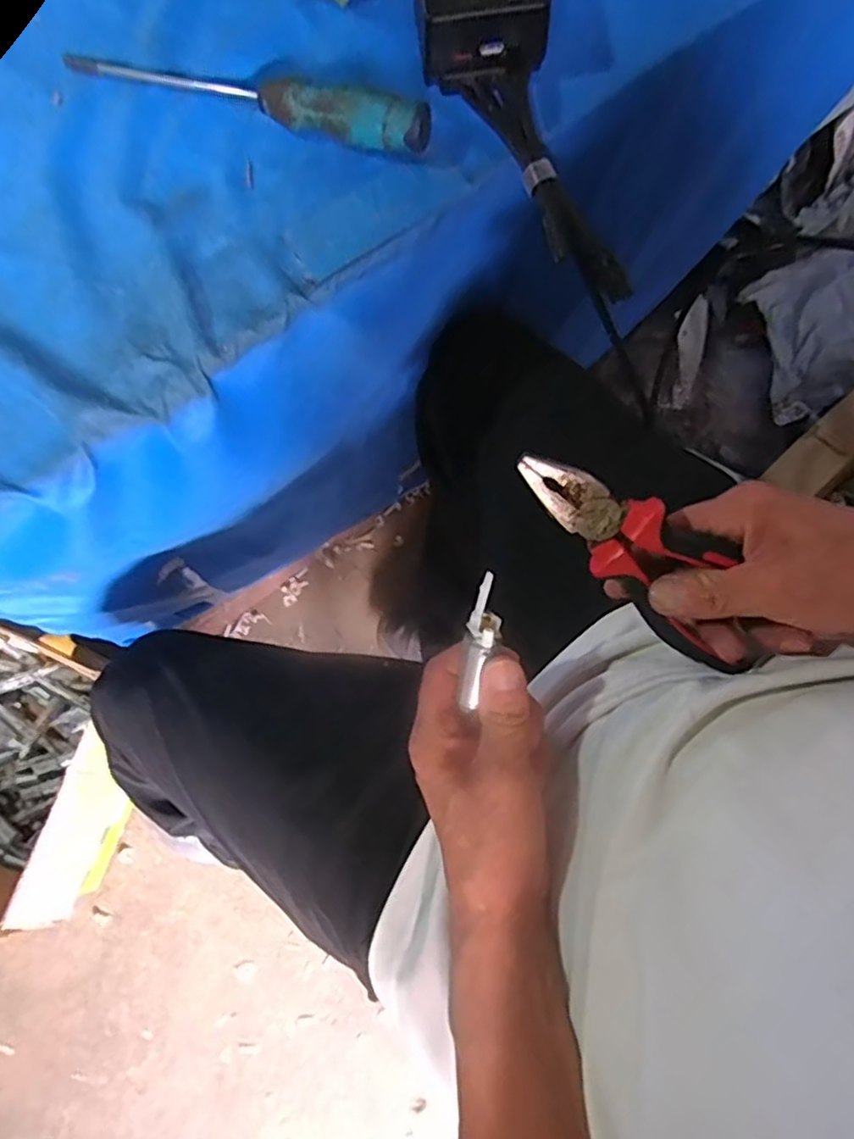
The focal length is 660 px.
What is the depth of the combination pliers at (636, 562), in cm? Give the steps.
Edges: (520, 460), (748, 668)
True size across the view: about 14.6 cm
Apparent size = sqrt((748 - 520)^2 + (668 - 460)^2) = 309 px
Depth = focal length * true size / apparent size = 660 * 14.6 / 309 = 31.2 cm
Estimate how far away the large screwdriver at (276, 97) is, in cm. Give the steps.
Edges: (67, 55), (428, 144)
True size across the view: about 22.8 cm
Apparent size = sqrt((428 - 67)^2 + (144 - 55)^2) = 372 px
Depth = focal length * true size / apparent size = 660 * 22.8 / 372 = 40.5 cm
